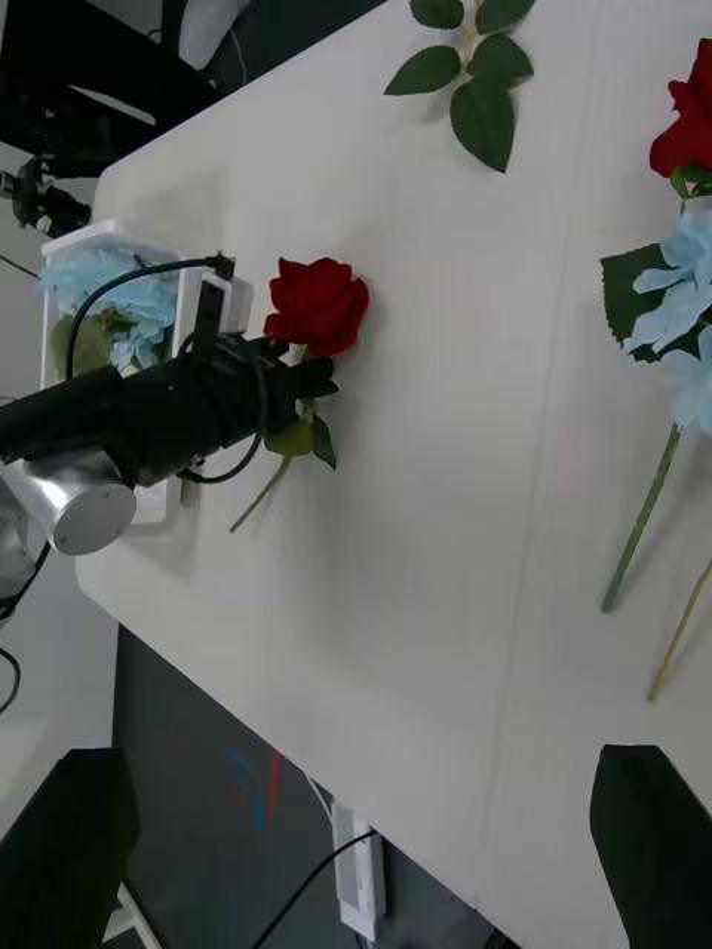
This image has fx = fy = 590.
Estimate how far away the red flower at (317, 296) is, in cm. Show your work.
Real span ≈ 8.0 cm
Edge pixels: (302, 344), (330, 258)
Span in the image = √((330 - 302)² + (344 - 258)²) = 90 px
Distance from the camera = focal length · real span / span in the image = 590 · 8.0 / 90 = 52.4 cm
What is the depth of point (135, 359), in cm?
77.0
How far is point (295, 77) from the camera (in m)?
0.591
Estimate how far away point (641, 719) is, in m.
0.353
